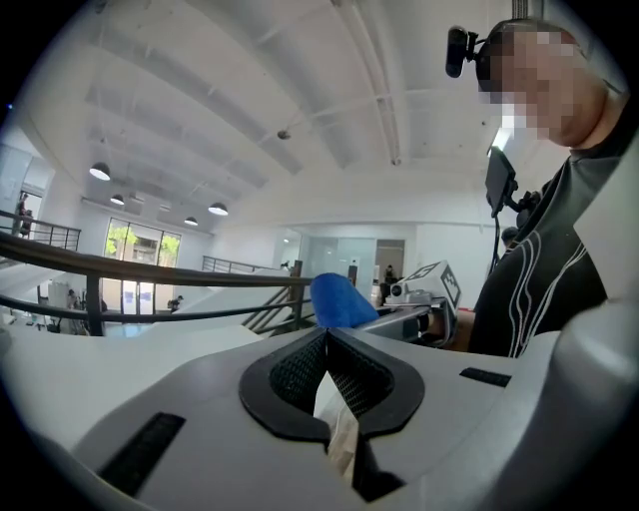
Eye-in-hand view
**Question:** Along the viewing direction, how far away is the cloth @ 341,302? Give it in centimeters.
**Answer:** The depth is 14.9 cm.

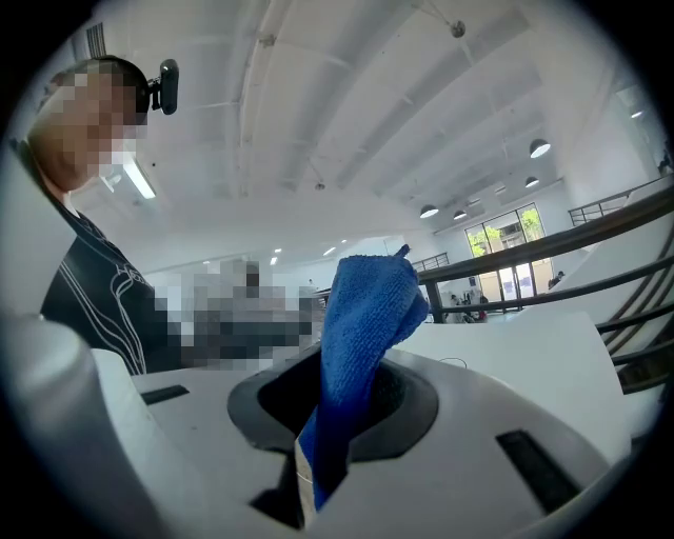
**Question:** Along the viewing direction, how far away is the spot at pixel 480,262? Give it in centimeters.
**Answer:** The depth is 59.1 cm.

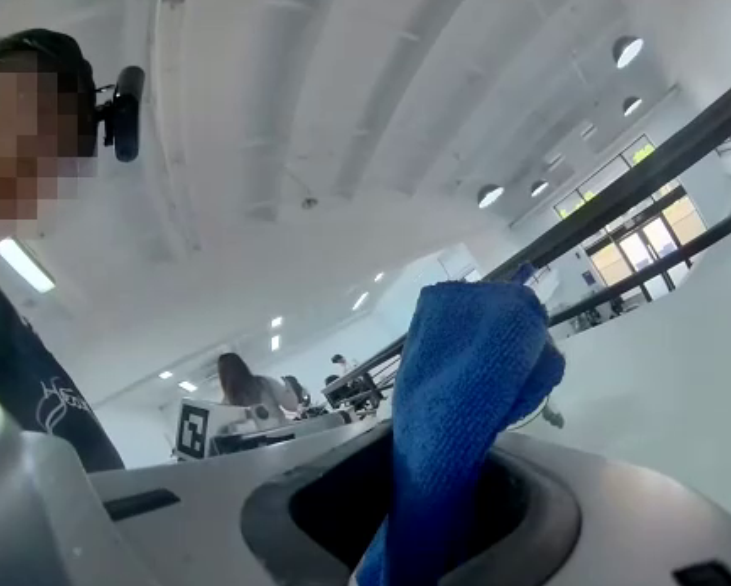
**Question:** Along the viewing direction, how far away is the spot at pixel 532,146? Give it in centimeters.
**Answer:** The depth is 466.4 cm.

